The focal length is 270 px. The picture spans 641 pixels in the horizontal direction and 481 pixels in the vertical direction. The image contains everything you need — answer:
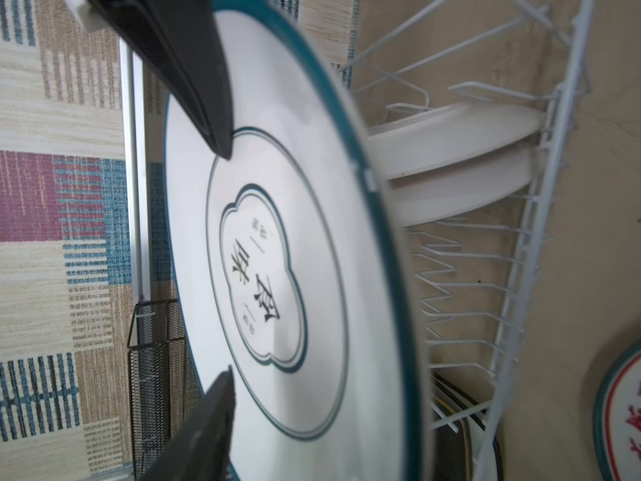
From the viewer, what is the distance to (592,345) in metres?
0.223

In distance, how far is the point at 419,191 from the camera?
177 mm

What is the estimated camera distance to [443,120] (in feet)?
0.596

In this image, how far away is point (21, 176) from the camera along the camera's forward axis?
1.229 ft

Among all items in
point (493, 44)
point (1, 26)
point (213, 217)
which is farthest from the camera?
point (1, 26)

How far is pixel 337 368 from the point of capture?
0.283 feet

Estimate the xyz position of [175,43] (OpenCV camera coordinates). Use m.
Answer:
(-0.045, -0.057, 0.078)

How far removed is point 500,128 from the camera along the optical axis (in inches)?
6.96

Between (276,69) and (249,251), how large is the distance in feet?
0.253

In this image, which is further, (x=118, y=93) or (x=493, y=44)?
(x=118, y=93)

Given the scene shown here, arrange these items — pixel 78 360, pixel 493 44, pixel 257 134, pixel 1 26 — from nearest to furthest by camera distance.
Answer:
pixel 257 134 → pixel 493 44 → pixel 1 26 → pixel 78 360

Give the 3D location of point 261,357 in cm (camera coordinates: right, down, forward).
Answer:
(-3.1, 5.5, 13.5)

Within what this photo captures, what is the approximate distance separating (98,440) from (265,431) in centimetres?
66.6

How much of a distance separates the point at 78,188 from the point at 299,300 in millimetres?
515

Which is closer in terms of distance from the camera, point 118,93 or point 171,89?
point 171,89

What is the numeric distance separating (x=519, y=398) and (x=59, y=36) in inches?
28.05

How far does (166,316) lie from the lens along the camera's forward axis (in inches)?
19.08

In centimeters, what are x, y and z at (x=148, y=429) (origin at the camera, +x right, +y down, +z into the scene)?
(-27.2, 27.9, 40.8)

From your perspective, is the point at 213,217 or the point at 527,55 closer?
the point at 213,217

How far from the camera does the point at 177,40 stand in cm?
7.7

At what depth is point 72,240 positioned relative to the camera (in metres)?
0.426

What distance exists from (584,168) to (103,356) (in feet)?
2.406

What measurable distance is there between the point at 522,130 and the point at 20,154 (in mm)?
621
